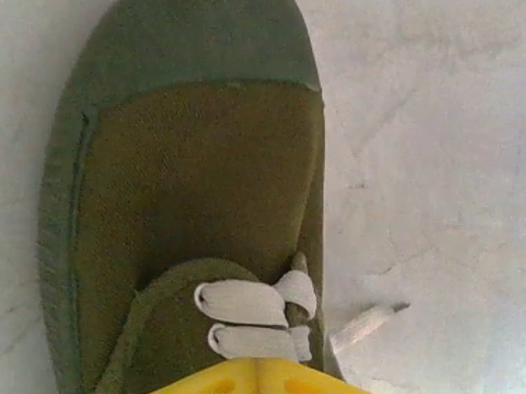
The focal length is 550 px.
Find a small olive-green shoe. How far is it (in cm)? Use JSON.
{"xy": [180, 234], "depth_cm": 15.3}
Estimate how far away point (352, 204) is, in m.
0.272
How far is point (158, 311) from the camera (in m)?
0.152
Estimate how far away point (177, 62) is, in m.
0.151
